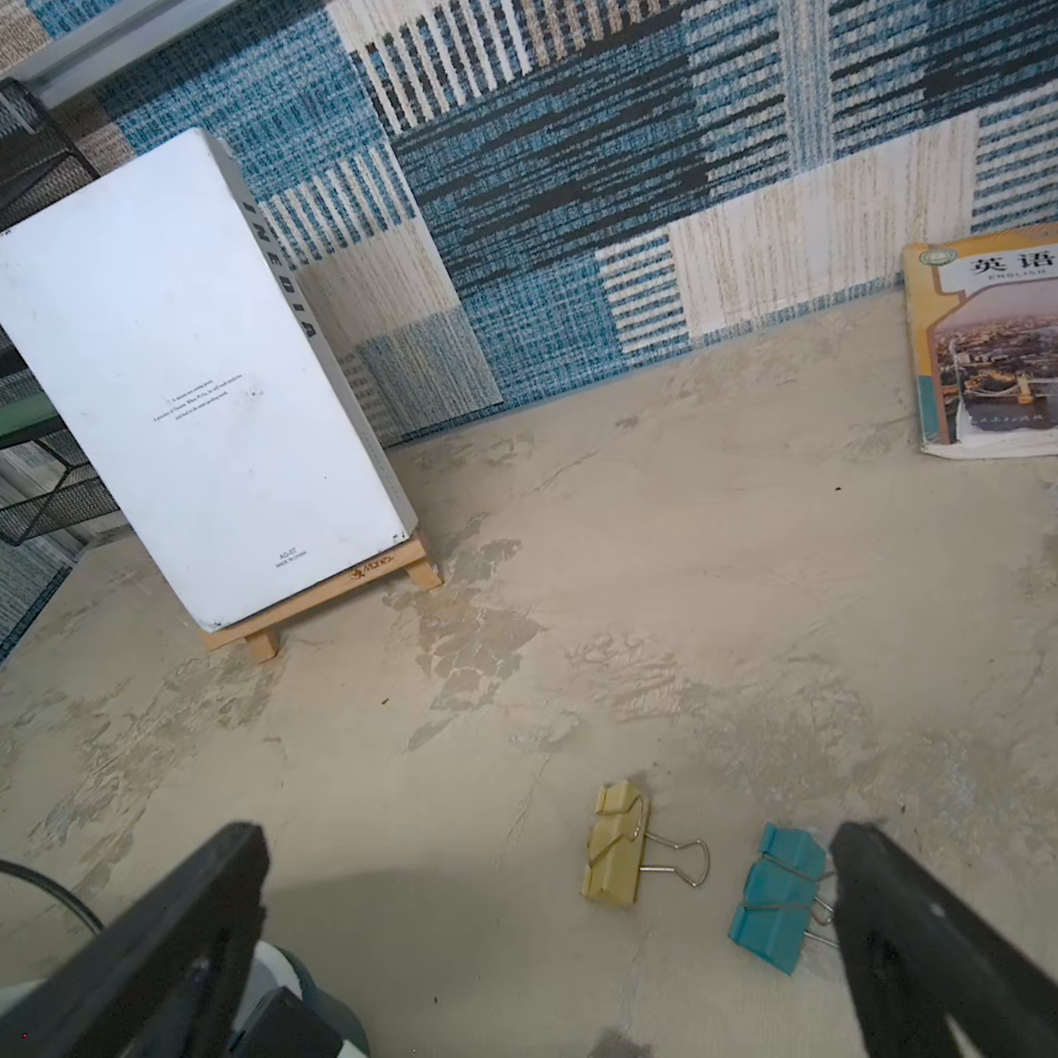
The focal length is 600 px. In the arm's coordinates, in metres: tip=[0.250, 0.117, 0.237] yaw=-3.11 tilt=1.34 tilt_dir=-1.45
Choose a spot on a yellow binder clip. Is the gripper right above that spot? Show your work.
Yellow binder clip: pixel (620, 835)
Going straight down, the gripper lands: below the image
Offset right in the image ≈ -0.041 m
Offset up in the image ≈ 0.094 m
Image right, in the arm's axes = (cos(yaw), sin(yaw)) = (cos(-3.11), sin(-3.11)) = (-1.000, -0.032)
Image up, in the arm's axes = (-sin(yaw), cos(yaw)) = (0.032, -1.000)
Move = offset right × image right + offset up × image up = -0.041 × (-1.000, -0.032) + 0.094 × (0.032, -1.000) = (0.044, -0.093) m
Target = tip + move = (0.250, 0.117) + (0.044, -0.093) = (0.294, 0.024) m
Length of the move = √(0.044² + (-0.093)²) = 0.103 m
Lined up (within 0.02 m)? 0.103 ≥ 0.02, so no
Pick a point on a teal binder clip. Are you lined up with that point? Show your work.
Teal binder clip: pixel (784, 879)
Going straight down, the gripper lands: below the image
Offset right in the image ≈ 0.031 m
Offset up in the image ≈ 0.068 m
Image right, in the arm's axes = (cos(yaw), sin(yaw)) = (cos(-3.11), sin(-3.11)) = (-1.000, -0.032)
Image up, in the arm's axes = (-sin(yaw), cos(yaw)) = (0.032, -1.000)
Move = offset right × image right + offset up × image up = 0.031 × (-1.000, -0.032) + 0.068 × (0.032, -1.000) = (-0.029, -0.069) m
Target = tip + move = (0.250, 0.117) + (-0.029, -0.069) = (0.221, 0.048) m
Length of the move = √((-0.029)² + (-0.069)²) = 0.075 m
Lined up (within 0.02 m)? 0.075 ≥ 0.02, so no
